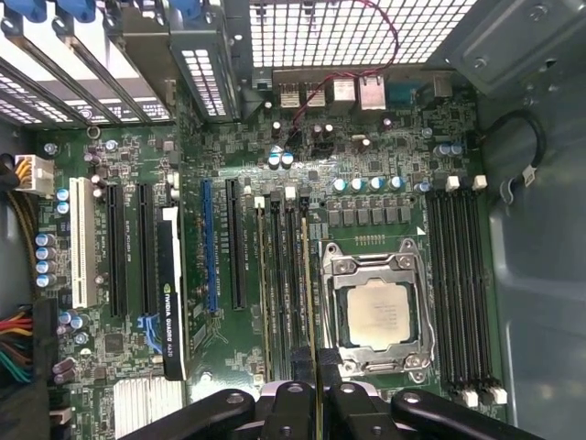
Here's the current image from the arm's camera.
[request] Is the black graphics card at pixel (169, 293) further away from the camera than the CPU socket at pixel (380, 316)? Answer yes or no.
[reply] No.
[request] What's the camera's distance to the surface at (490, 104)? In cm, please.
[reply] Around 25.6 cm.
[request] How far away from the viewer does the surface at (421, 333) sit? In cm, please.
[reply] Around 25.6 cm.
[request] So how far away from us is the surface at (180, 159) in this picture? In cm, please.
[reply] Around 18.5 cm.
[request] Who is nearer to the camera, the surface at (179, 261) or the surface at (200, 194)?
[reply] The surface at (179, 261).
